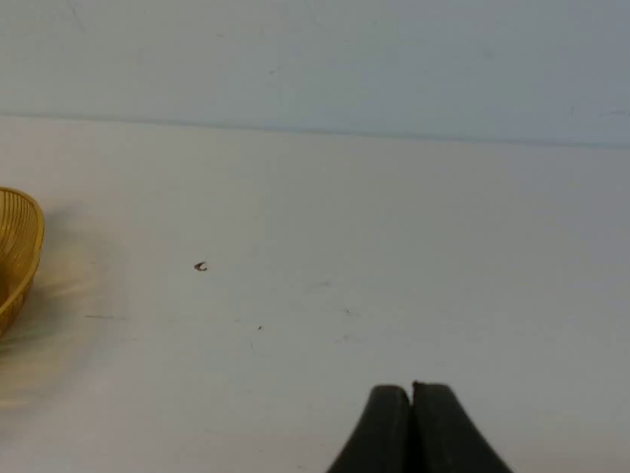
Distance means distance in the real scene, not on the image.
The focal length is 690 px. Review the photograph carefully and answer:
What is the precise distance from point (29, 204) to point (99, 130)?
19.4 centimetres

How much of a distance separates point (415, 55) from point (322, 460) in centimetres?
35.2

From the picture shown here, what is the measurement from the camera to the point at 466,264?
432mm

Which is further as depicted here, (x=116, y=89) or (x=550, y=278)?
(x=116, y=89)

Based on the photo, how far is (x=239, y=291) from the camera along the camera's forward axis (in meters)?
0.418

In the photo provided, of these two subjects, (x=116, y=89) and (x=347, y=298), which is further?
(x=116, y=89)

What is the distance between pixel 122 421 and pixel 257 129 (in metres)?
0.328

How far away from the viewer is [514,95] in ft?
1.820

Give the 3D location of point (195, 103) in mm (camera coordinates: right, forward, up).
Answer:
(-101, 608, 114)

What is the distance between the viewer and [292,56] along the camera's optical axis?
0.568 metres

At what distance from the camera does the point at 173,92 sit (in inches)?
23.85

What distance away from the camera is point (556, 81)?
54.2cm

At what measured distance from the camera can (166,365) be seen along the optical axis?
368 mm

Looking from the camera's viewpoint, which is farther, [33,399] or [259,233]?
[259,233]

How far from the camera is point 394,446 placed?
91 mm

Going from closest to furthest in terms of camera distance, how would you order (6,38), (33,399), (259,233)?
(33,399), (259,233), (6,38)

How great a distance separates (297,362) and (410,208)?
0.172 metres

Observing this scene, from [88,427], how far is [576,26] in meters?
0.434

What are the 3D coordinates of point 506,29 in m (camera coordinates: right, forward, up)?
(0.148, 0.526, 0.160)

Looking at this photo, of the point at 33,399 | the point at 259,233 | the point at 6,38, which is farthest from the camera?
the point at 6,38

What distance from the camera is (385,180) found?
0.525 metres

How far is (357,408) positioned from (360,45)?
0.322 metres

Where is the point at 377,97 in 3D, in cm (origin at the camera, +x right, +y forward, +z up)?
(5.2, 57.6, 11.6)
